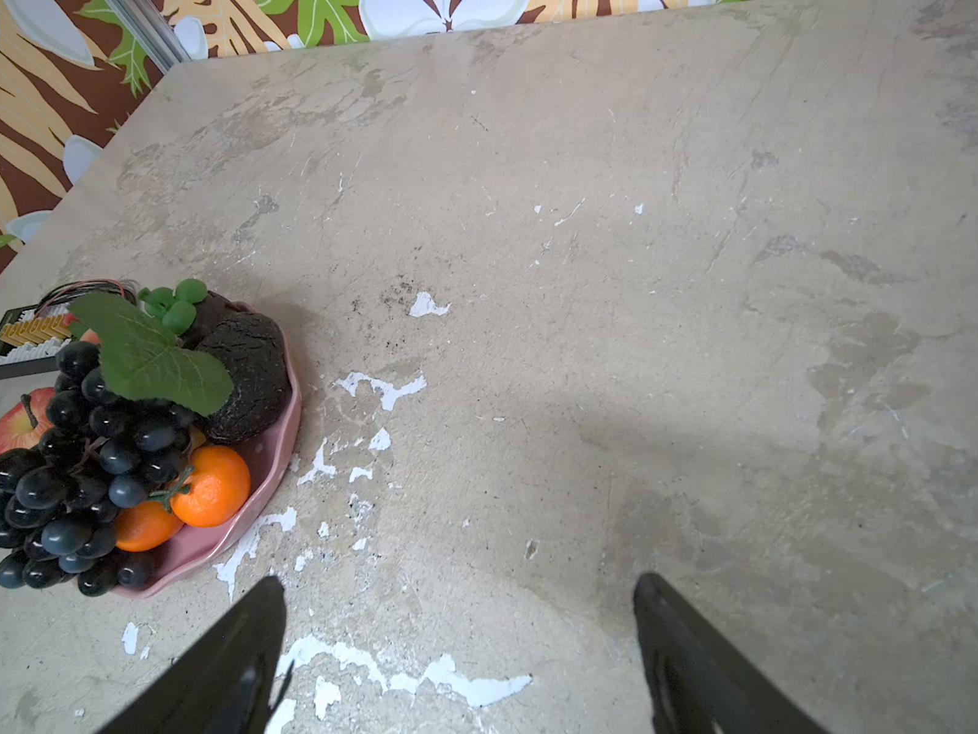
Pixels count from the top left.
Fingertips to the bumpy avocado: how far? Measure in cm. Use a full sentence. From the end effector fingertips to the bumpy avocado it is 20.2 cm.
Can you see if the pink fruit bowl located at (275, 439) is left of the fingertips? yes
Question for the scene: gripper goes 7 cm ahead in its facing direction — is the pink fruit bowl still beyond it? yes
